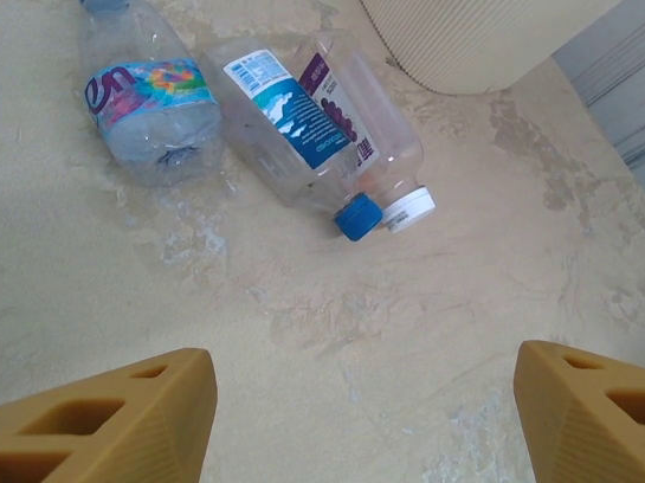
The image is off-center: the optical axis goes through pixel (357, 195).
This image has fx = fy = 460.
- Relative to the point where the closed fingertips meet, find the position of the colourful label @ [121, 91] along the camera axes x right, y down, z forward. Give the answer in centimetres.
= -13.5, -9.3, 16.6
